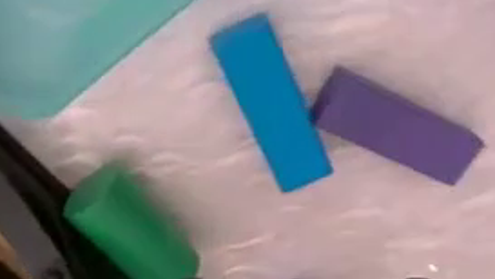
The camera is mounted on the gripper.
Sweeping the blue bar at x=269, y=102 farther from the purple bar at x=396, y=127: fingers go on which side of the blue bar at x=269, y=102, left or right, in the camera view?
A) left
B) right
Answer: B
Suppose someone mistakenly exchanged the positions of the purple bar at x=396, y=127 and the blue bar at x=269, y=102. Would the blue bar at x=269, y=102 end up on the left or right of the purple bar at x=396, y=127 from this camera's view?
A) left
B) right
Answer: B
